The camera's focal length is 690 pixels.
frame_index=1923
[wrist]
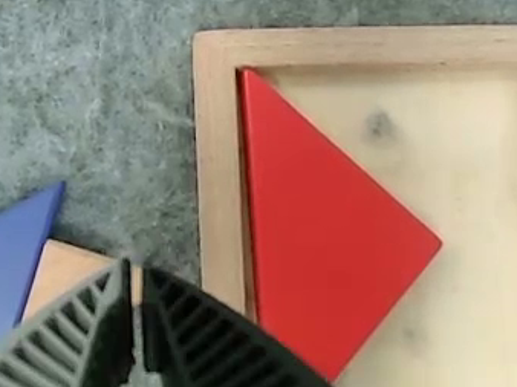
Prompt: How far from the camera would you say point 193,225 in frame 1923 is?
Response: 0.163 metres

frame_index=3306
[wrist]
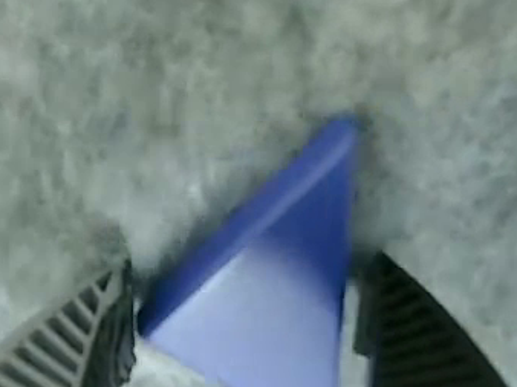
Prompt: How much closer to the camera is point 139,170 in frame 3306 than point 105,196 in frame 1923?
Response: 0.031 metres

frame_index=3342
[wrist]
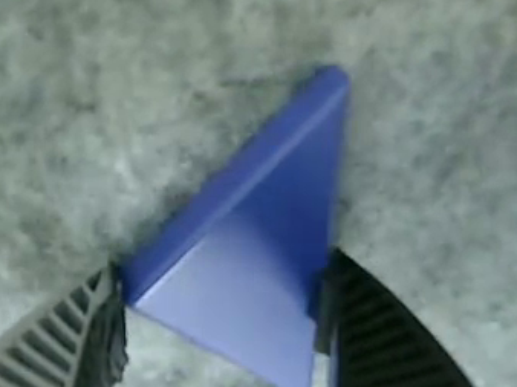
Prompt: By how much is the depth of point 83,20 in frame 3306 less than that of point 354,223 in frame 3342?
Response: 0.028 metres

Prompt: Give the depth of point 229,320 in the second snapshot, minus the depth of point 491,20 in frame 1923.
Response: -0.046 metres

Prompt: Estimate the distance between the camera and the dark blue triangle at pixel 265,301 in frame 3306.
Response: 0.126 metres

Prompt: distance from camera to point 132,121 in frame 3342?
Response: 0.120 metres

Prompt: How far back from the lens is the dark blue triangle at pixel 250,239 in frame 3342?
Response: 0.121 metres

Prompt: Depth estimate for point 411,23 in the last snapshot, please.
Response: 0.123 metres

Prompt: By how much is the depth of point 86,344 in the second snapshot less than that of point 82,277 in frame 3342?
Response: 0.032 metres

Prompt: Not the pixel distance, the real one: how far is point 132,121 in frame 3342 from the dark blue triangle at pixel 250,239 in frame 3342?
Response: 0.029 metres

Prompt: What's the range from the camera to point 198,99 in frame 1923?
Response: 0.157 metres

